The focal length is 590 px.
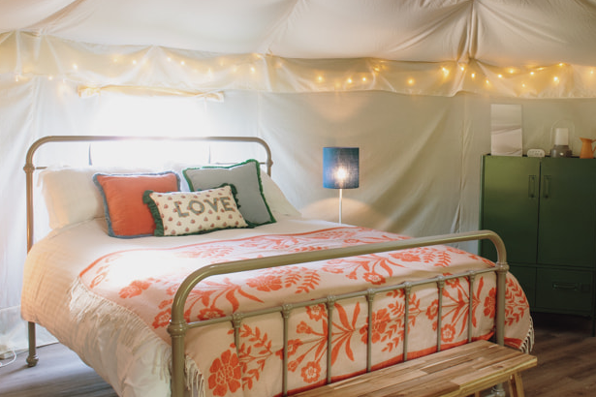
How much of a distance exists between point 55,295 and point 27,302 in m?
0.52

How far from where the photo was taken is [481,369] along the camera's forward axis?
2.22 meters

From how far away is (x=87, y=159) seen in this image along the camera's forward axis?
4.09 metres

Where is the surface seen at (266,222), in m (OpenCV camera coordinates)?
(-0.19, 0.14, 3.74)

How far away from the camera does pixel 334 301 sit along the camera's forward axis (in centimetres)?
219

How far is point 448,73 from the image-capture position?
4.70 metres

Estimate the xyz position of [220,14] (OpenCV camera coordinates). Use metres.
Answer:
(-0.45, -1.09, 3.49)

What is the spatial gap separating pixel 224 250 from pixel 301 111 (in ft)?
6.84

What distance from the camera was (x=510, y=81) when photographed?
4679 mm

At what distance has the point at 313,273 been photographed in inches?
92.7

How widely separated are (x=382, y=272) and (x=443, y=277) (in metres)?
0.27

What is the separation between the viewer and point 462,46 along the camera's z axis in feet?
14.1

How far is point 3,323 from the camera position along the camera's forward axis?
3829mm

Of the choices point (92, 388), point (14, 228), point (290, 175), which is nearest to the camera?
point (92, 388)

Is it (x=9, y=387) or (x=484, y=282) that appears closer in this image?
(x=484, y=282)

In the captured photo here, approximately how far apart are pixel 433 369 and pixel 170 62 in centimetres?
291

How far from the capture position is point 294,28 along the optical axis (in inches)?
153

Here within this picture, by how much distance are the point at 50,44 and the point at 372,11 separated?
6.52 ft

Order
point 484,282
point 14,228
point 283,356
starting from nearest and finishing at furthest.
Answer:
point 283,356 → point 484,282 → point 14,228

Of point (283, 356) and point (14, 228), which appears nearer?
point (283, 356)

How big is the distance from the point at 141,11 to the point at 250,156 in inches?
61.8

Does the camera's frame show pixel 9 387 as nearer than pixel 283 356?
No

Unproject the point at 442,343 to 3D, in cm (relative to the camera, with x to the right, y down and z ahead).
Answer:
(62, 62, 250)
